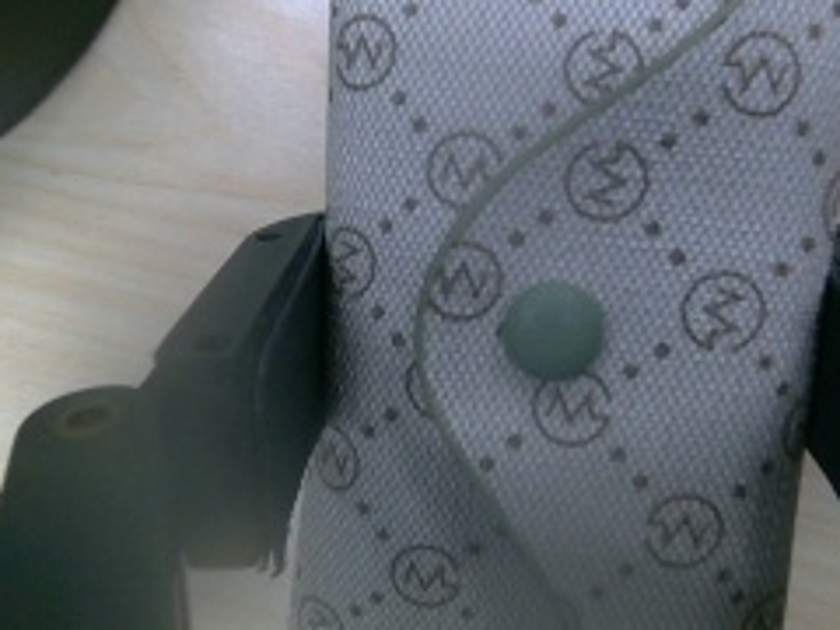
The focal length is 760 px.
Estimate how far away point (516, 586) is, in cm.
8.5
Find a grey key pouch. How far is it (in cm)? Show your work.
Location: (579, 309)
Opposite edges: (335, 265), (821, 296)
Size in pixels = √((821 − 335)² + (296 − 265)²) = 487 px
Real size ≈ 5.2 cm
Distance = focal length × real size / size in pixels = 760 × 5.2 / 487 = 8.1 cm
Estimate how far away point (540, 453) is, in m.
0.081
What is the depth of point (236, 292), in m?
0.078
